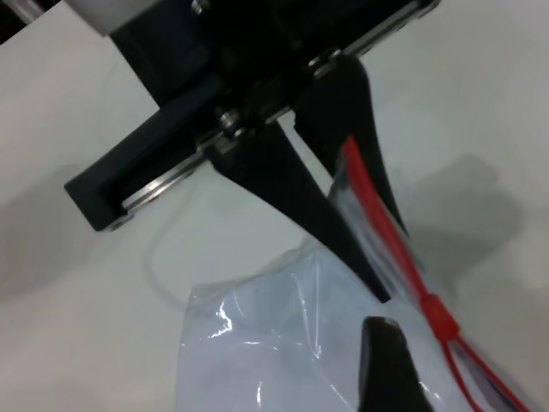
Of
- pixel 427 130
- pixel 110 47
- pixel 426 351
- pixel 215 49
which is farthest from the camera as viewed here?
pixel 110 47

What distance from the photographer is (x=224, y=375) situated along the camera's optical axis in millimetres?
286

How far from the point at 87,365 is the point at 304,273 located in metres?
0.151

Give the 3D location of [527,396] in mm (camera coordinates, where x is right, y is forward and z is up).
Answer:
(109, 222, -79)

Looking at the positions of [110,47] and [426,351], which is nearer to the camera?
[426,351]

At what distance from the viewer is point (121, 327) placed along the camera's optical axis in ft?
1.104

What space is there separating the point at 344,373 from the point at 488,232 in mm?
104

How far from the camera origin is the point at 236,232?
0.340 metres

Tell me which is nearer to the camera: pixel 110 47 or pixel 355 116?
pixel 355 116

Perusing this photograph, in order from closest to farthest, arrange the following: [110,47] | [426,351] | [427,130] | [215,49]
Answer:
[215,49] < [426,351] < [427,130] < [110,47]

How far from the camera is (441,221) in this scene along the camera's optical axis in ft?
0.941

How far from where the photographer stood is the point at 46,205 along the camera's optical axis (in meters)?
0.436

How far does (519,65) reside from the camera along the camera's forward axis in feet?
1.050

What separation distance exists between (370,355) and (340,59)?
0.087 m

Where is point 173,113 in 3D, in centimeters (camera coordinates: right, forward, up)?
(-2.8, 15.1, 2.8)

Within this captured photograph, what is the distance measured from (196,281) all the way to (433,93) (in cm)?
19.3

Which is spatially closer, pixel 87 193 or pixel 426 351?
pixel 87 193

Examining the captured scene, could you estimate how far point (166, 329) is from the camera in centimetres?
32.1

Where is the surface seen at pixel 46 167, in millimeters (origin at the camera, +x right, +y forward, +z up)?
(-197, 464, 38)

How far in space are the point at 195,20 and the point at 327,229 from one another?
0.074 meters

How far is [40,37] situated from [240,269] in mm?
439

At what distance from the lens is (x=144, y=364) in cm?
31.3

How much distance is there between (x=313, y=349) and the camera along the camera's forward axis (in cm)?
27.5
